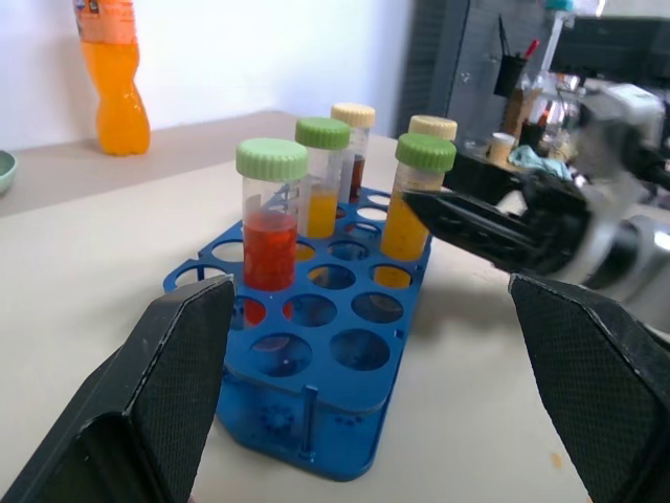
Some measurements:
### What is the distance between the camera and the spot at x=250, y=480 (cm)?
17.4 cm

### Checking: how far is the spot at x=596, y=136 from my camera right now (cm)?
21.8 cm

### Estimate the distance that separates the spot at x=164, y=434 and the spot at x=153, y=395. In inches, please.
0.3 in

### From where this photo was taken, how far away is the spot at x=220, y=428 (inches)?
7.7 in

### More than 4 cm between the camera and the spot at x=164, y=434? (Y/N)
Y

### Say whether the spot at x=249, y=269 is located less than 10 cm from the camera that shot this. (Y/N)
N

